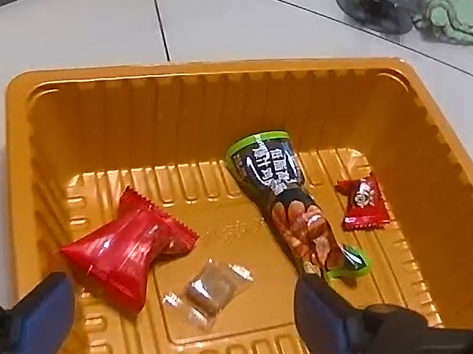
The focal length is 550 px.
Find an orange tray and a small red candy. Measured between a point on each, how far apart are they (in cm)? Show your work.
Orange tray: at (156, 128), depth ~ 34.4 cm
Small red candy: at (364, 198), depth ~ 34.9 cm
Difference in the image plane ~ 14.4 cm
Depth difference = 34.9 - 34.4 = 0.5 cm
Distance = sqrt(difference in the image plane**2 + depth difference**2) = sqrt(14.4**2 + 0.5**2) = 14.4 cm
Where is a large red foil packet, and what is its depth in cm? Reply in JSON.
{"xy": [116, 257], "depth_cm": 28.0}
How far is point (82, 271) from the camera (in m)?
0.282
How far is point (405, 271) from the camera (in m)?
0.335
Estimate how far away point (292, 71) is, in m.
0.346
